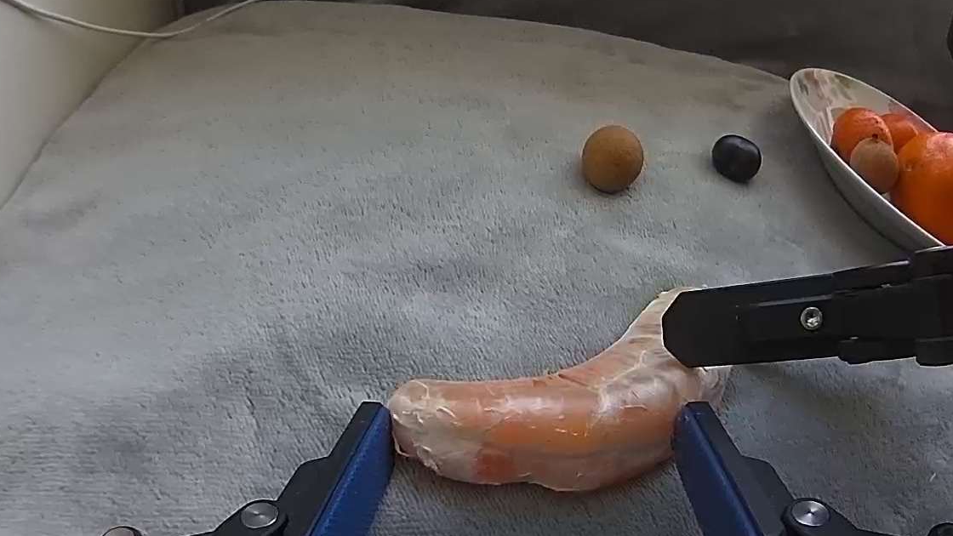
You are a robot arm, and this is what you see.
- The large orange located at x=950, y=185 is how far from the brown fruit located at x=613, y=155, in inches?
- 6.5 inches
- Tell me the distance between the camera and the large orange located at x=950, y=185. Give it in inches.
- 7.3 inches
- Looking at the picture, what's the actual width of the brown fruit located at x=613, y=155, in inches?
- 1.0 inches
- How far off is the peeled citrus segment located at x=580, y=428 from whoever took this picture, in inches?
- 4.4 inches
